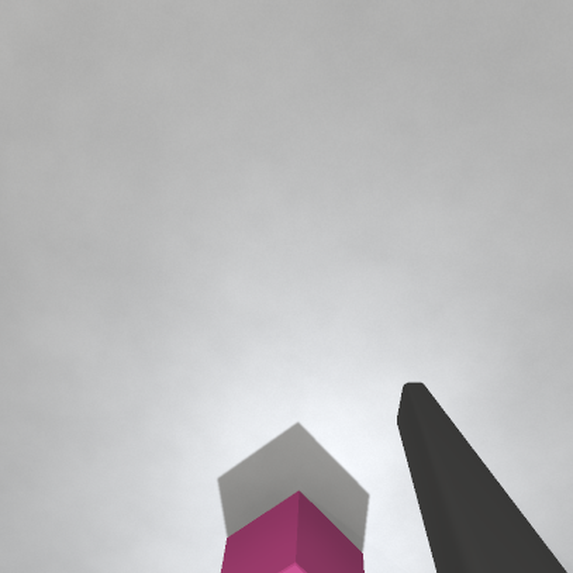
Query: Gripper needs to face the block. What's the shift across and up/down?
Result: You'd go 34 mm right and 134 mm down.
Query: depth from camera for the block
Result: It's 287 mm away.
